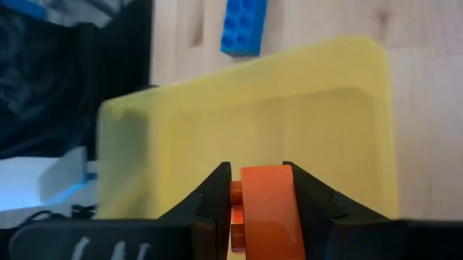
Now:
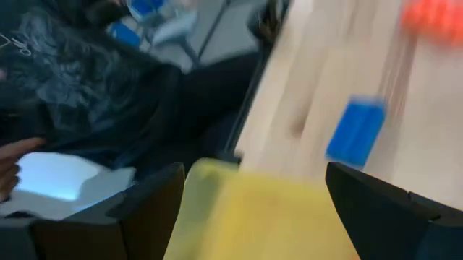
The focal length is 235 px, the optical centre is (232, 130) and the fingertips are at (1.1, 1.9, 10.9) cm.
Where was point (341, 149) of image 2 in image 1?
[233, 38]
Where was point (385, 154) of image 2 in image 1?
[276, 32]
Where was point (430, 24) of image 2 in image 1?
out of view
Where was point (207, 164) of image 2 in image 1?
[118, 100]
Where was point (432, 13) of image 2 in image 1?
out of view
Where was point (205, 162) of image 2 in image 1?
[113, 101]
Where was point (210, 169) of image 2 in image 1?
[123, 104]
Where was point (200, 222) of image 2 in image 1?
[138, 166]
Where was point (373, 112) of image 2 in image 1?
out of view
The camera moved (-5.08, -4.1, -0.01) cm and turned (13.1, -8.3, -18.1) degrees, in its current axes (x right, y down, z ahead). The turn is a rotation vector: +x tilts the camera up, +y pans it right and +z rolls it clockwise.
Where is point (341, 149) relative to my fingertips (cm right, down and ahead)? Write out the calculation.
Same point in image 1: (233, 38)
Lens distortion: small
With the camera's turn undone = (233, 38) rotated by (-13.1, 8.3, 18.1) degrees = (285, 104)
Shift in x = 285 − 341 = -56 px
Pixels from centre = 285 − 232 = 53 px
Depth = (focal length × move right − pixels from centre × move ahead) ÷ shift = (235 × (-5.08) − 53 × (-0.01)) ÷ (-56) = (-1193.8 − (-0.53)) ÷ (-56) = -1193.27 ÷ (-56) = 21.3 cm
Right of the camera = (x − centre x) × depth ÷ focal length = (341 − 232) × 21.3 ÷ 235 = 9.9 cm
Down from the camera = (y − centre y) × depth ÷ focal length = (149 − 130) × 21.3 ÷ 235 = 1.7 cm
Offset = (right, down, depth) − fingertips = (9.9, 1.7, 21.3) − (1.1, 1.9, 10.9) = (8.8, -0.2, 10.4) cm
Between the fingers? no
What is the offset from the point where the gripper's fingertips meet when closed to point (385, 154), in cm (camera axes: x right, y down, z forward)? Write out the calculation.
Same point in image 1: (276, 32)
Lens distortion: small
With the camera's turn undone = (276, 32) rotated by (-13.1, 8.3, 18.1) degrees = (328, 110)
Shift in x = 328 − 385 = -57 px
Pixels from centre = 328 − 232 = 96 px
Depth = (focal length × move right − pixels from centre × move ahead) ÷ shift = (235 × (-5.08) − 96 × (-0.01)) ÷ (-57) = (-1193.8 − (-0.96)) ÷ (-57) = -1192.84 ÷ (-57) = 20.9 cm
Right of the camera = (x − centre x) × depth ÷ focal length = (385 − 232) × 20.9 ÷ 235 = 13.6 cm
Down from the camera = (y − centre y) × depth ÷ focal length = (154 − 130) × 20.9 ÷ 235 = 2.1 cm
Offset = (right, down, depth) − fingertips = (13.6, 2.1, 20.9) − (1.1, 1.9, 10.9) = (12.5, 0.2, 10.0) cm
Between the fingers? no
